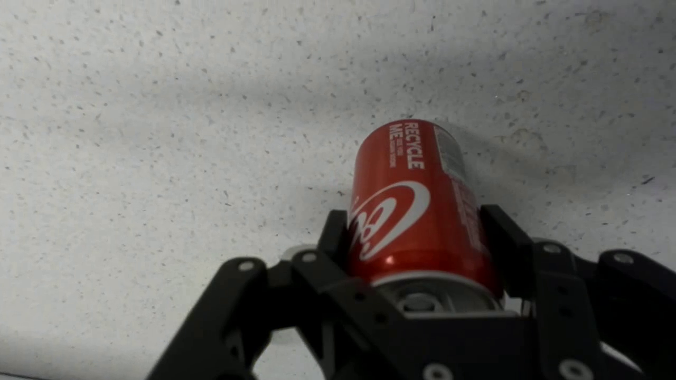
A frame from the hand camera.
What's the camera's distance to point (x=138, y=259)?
297 millimeters
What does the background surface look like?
It is a pale, whitish surface scattered with small dark specks.
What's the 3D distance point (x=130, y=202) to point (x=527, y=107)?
257 millimeters
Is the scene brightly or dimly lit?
The scene is rather dimly lit, with soft shadows and dark areas near the bottom.
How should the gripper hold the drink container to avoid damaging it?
It should grip the sides gently but firmly, since thin metal can dent if squeezed too hard.
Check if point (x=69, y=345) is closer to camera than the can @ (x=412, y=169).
nope
